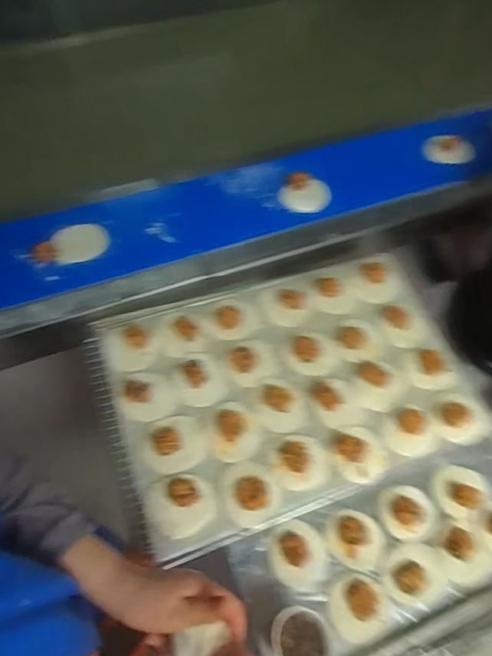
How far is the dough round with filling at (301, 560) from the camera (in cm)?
69.0
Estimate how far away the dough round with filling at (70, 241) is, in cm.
88.7
